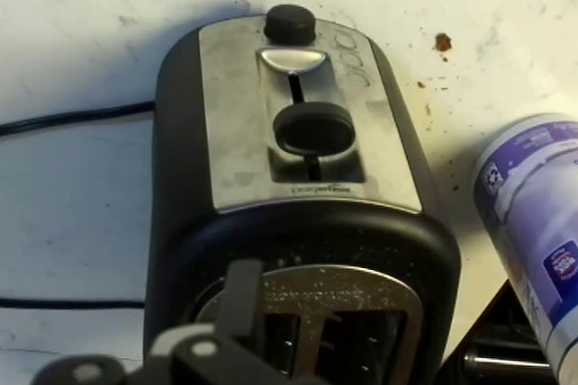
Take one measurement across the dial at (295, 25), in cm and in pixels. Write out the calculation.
Actual span ≈ 2.7 cm
Endpoints: (265, 25), (315, 25)
Apparent span = 315 - 265 = 50 px
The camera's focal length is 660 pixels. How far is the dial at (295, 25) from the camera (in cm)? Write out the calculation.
Distance from the camera = focal length * actual span / apparent span = 660 * 2.7 / 50 = 35.6 cm
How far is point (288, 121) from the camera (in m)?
0.29
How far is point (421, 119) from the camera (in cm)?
46.3
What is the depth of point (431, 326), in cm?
31.8
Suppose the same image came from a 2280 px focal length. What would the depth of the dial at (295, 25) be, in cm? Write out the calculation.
Distance from the camera = focal length * actual span / apparent span = 2280 * 2.7 / 50 = 123.1 cm
